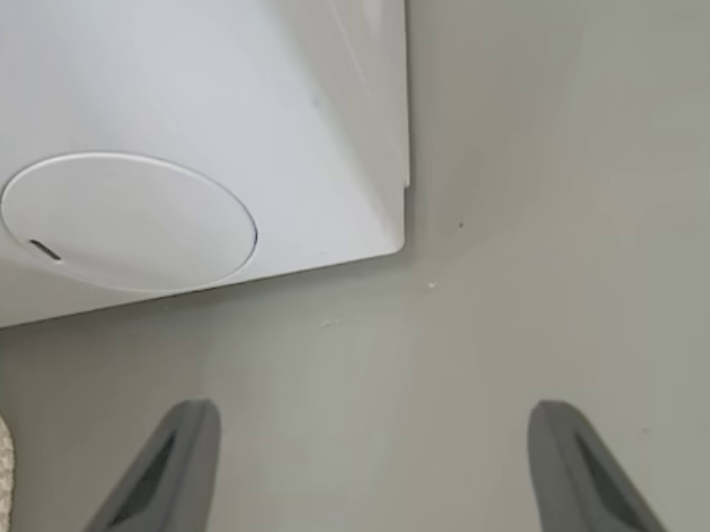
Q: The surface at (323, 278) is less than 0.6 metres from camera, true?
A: yes
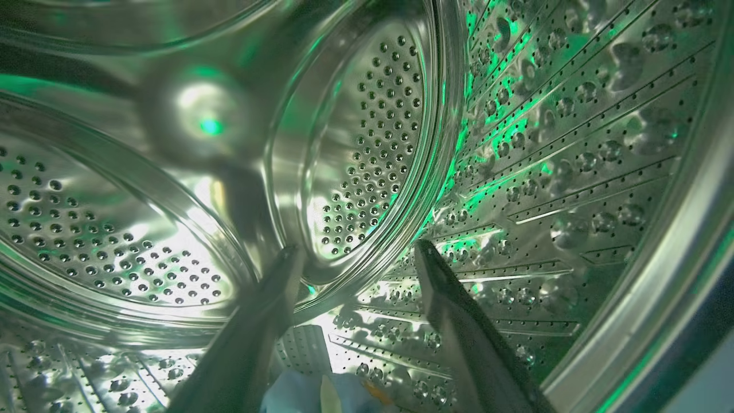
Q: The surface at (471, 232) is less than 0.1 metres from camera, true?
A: no
